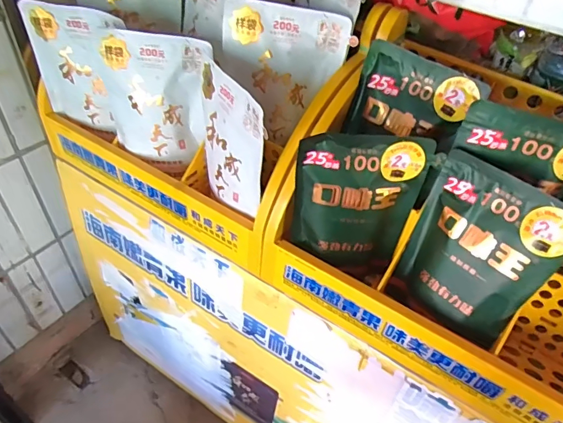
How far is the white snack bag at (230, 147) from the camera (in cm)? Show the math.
Endpoints: (207, 60), (254, 217)
Real size: about 22.4 cm
Size in pixels = sqrt((254 - 207)^2 + (217 - 60)^2) = 164 px
Focal length: about 430 px
Distance = focal length * real size / size in pixels = 430 * 22.4 / 164 = 58.7 cm
